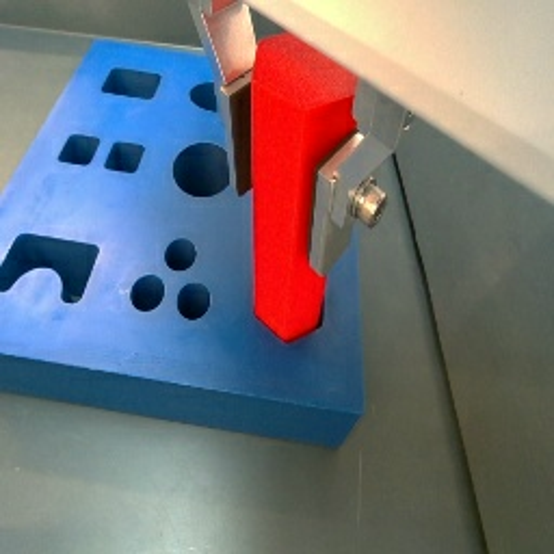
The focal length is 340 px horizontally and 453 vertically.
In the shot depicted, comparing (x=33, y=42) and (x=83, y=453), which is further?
(x=33, y=42)

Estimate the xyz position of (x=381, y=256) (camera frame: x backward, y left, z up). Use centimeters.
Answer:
(-27.4, -9.0, 1.3)

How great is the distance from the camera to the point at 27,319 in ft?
0.563

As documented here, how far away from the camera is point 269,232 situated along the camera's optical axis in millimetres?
149

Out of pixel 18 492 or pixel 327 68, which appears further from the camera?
pixel 18 492

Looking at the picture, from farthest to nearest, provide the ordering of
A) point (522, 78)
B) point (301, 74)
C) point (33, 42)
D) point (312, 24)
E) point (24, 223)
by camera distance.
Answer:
point (33, 42) → point (24, 223) → point (301, 74) → point (312, 24) → point (522, 78)

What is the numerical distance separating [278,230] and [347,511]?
130mm

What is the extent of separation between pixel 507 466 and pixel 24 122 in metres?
0.424

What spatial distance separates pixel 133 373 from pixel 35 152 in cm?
14.8

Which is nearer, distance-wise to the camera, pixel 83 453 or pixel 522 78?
pixel 522 78

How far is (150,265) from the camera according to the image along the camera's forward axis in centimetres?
19.2

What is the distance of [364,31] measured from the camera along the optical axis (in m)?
0.070

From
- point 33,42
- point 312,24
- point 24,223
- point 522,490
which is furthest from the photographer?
point 33,42

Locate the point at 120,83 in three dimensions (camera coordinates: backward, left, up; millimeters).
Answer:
(-285, 128, 124)

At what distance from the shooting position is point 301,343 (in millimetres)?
179

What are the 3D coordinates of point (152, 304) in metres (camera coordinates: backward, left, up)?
(-0.199, 0.070, -0.012)

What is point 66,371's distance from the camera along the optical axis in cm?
16.8

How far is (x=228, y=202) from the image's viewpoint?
219 mm

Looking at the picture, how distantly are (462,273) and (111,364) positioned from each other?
0.740ft

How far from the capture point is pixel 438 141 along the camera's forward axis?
28.5cm

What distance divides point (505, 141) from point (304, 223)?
84 mm

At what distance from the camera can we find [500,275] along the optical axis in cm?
21.5

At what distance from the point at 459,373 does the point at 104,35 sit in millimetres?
444
